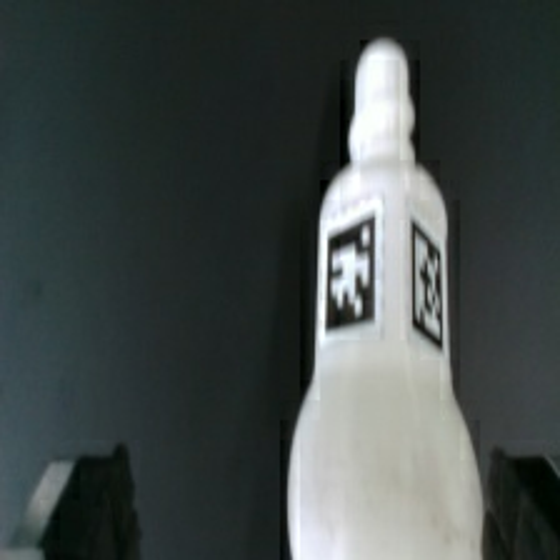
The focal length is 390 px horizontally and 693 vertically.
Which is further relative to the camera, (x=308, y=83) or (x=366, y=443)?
(x=308, y=83)

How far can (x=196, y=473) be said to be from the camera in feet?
0.521

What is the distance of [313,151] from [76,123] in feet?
0.342

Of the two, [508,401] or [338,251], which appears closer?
[338,251]

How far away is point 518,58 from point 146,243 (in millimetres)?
167

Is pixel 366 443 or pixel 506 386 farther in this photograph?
pixel 506 386

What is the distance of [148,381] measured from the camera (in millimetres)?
163

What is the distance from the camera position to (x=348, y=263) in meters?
0.126

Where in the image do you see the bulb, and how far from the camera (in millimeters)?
(381, 376), 110 millimeters

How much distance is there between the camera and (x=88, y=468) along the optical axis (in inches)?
2.98

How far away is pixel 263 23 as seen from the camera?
0.578 ft

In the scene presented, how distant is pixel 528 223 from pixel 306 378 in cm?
10.0

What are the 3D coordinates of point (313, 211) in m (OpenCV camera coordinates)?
(0.013, -0.015, 0.168)

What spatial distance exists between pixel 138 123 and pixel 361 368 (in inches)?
4.61

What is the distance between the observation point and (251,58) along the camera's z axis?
17.5 centimetres

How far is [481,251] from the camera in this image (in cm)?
16.5

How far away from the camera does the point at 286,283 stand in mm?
165

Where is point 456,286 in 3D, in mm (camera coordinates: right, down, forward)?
(71, 2, 164)
